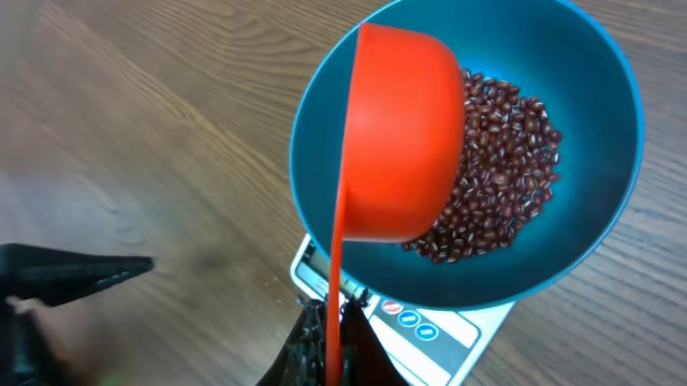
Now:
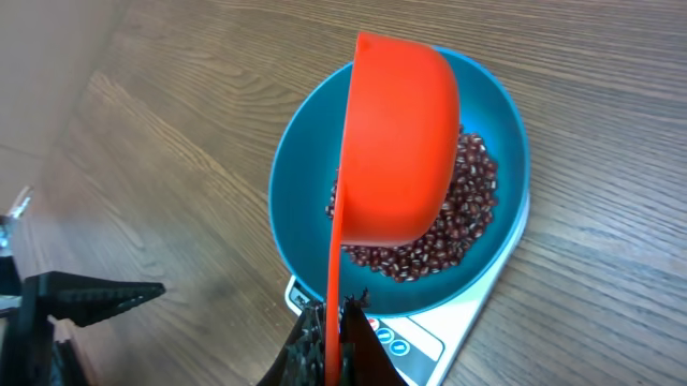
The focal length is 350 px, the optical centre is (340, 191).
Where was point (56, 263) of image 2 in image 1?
[7, 226]
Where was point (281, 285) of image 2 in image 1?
[284, 258]
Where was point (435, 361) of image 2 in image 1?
[468, 348]
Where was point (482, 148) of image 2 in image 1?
[543, 114]
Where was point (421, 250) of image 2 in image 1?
[465, 228]
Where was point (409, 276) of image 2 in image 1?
[449, 257]
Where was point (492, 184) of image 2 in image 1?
[554, 157]
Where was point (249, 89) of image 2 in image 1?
[243, 33]
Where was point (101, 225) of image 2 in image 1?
[63, 183]
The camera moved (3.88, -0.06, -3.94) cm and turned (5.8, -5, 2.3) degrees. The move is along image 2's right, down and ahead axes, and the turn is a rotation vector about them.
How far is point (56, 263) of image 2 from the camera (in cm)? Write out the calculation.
Same point in image 1: (7, 226)
Lens distortion: small
Corrected for the turn = (7, 226) rotated by (-5.8, 5, -2.3) degrees = (58, 270)
Shift in y = 270 − 263 = 7 px, too small to triangulate
Estimated depth ≈ 62.1 cm
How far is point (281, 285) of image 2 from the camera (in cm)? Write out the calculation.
Same point in image 1: (284, 258)
Lens distortion: small
Corrected for the turn = (284, 258) rotated by (-5.8, 5, -2.3) degrees = (317, 296)
Shift in x = 317 − 281 = 36 px
Pixels from centre = 317 − 340 = -23 px
Depth = (focal length × move right − pixels from centre × move ahead) / shift = (350 × 3.88 − (-23) × (-3.94)) / 36 = (1358 − 90.62) / 36 = 1267.38 / 36 = 35.2 cm
